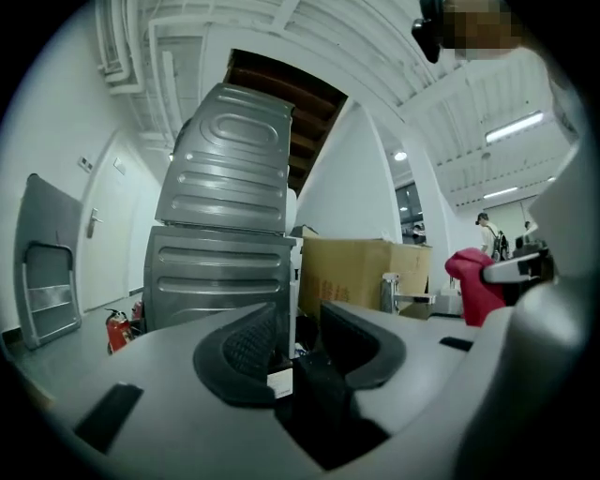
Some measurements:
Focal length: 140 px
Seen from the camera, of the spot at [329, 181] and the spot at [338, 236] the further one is the spot at [329, 181].
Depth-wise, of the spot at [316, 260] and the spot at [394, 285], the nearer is the spot at [394, 285].
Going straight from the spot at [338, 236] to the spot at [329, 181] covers 69.9cm.
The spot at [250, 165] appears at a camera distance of 51.6cm.
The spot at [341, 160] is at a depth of 143.7cm.
